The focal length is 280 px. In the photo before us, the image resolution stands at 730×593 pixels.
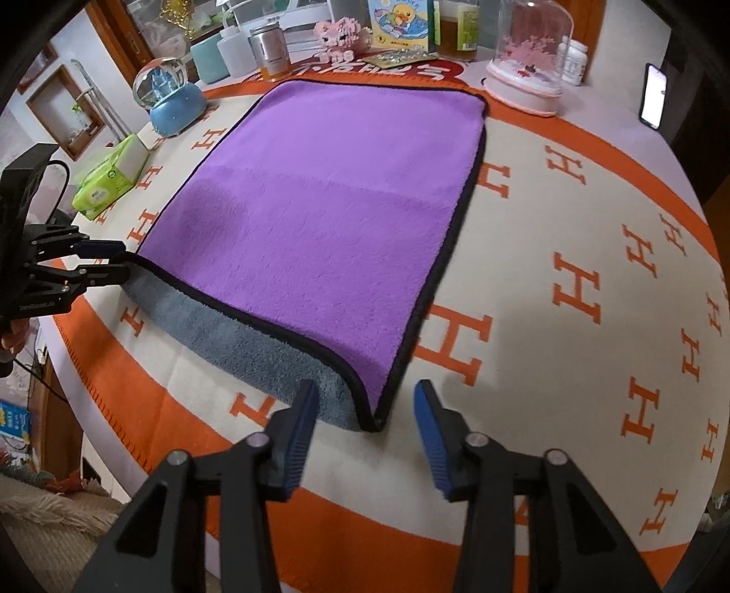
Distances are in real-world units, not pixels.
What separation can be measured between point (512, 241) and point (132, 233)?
400 millimetres

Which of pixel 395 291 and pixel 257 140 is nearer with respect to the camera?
pixel 395 291

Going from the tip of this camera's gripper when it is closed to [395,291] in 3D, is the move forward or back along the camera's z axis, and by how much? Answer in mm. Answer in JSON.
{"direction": "forward", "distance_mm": 43}

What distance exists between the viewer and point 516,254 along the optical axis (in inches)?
6.90

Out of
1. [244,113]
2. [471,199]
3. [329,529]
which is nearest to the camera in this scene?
[329,529]

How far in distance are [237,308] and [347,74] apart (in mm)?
378

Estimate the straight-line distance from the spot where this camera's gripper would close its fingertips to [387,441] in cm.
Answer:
4.2

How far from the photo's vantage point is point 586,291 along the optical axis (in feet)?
0.522

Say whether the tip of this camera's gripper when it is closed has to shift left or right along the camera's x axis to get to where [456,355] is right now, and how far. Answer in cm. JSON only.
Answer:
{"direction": "right", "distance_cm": 5.2}

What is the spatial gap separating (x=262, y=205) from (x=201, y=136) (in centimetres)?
23.7

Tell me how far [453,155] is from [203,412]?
0.933 feet

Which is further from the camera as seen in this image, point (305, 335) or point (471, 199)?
point (471, 199)

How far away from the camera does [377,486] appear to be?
13.8 centimetres

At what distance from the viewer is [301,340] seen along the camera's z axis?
6.13 inches

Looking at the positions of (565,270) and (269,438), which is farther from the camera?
(565,270)

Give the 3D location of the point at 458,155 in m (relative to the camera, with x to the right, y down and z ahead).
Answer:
(0.080, -0.138, 0.206)

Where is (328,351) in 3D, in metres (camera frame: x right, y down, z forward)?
(-0.020, 0.020, 0.149)

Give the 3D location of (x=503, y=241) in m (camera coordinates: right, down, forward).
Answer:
(0.099, -0.052, 0.179)

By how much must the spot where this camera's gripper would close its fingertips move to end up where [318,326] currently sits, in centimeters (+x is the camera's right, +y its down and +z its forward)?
(-3.0, -2.9, 4.2)

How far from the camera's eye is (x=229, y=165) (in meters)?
0.240

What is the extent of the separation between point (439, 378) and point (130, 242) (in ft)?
1.164

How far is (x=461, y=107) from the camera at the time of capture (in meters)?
0.225

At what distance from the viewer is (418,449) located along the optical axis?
14.3 cm

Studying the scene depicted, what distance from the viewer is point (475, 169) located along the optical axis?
200mm

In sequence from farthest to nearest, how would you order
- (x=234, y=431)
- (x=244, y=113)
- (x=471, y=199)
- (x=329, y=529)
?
(x=244, y=113), (x=471, y=199), (x=234, y=431), (x=329, y=529)

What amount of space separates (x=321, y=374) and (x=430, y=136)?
0.227 metres

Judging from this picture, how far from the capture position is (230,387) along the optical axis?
0.168 metres
